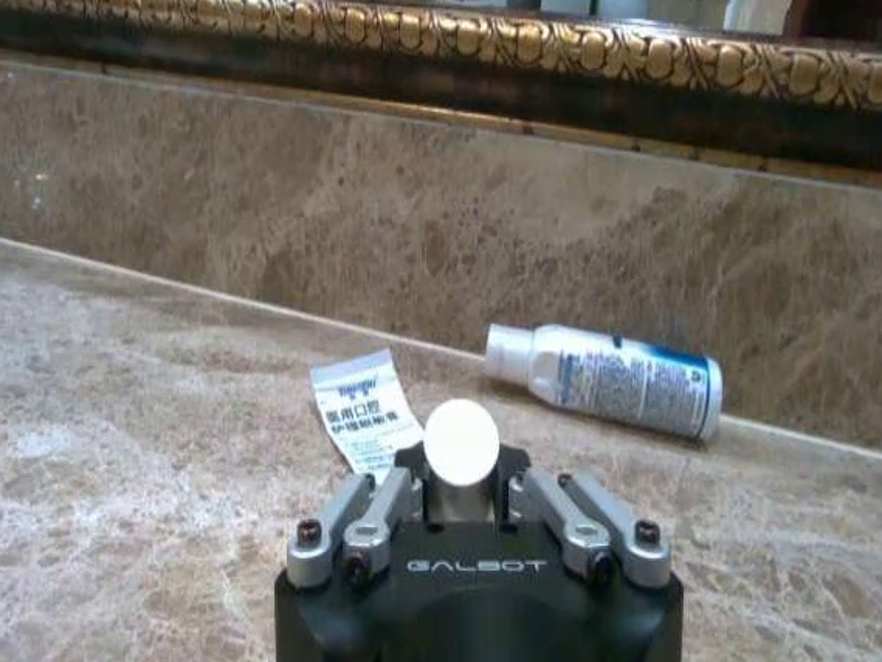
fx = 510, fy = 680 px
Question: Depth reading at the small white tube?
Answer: Roughly 0.195 m

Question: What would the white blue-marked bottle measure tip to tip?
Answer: Roughly 0.141 m

